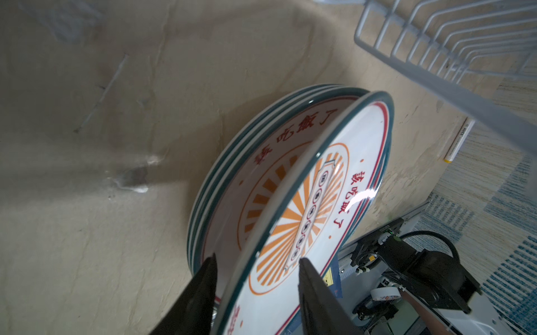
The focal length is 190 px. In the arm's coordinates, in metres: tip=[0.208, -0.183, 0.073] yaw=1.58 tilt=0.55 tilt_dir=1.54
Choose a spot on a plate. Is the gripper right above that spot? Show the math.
Plate: pixel (317, 205)
Going straight down, the gripper lands at: (212, 199)
Offset right in the picture ≈ 0.075 m
Offset up in the picture ≈ -0.014 m
Picture right, in the arm's axes = (cos(yaw), sin(yaw)) = (cos(1.58), sin(1.58)) = (-0.009, 1.000)
Picture up, in the arm's axes = (-sin(yaw), cos(yaw)) = (-1.000, -0.009)
Move = offset right * picture right + offset up * picture up = 0.075 * (-0.009, 1.000) + (-0.014) * (-1.000, -0.009) = (0.013, 0.075) m
Goal = tip + move = (0.208, -0.183) + (0.013, 0.075) = (0.221, -0.108) m
Length of the move = sqrt(0.013^2 + 0.075^2) = 0.076 m
Lined up (within 0.02 m)? 0.076 >= 0.02, so no
